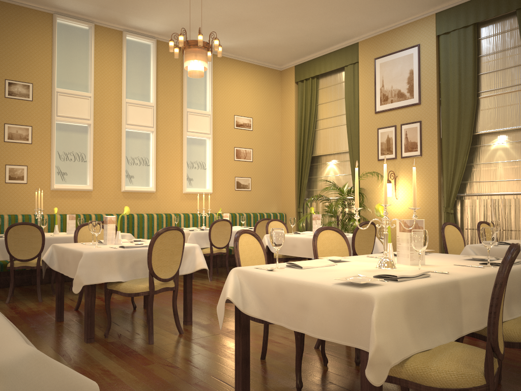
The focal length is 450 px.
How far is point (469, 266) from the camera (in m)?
2.64
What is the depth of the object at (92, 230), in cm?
452.5
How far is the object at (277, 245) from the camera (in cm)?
258.1
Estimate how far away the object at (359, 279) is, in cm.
202.5
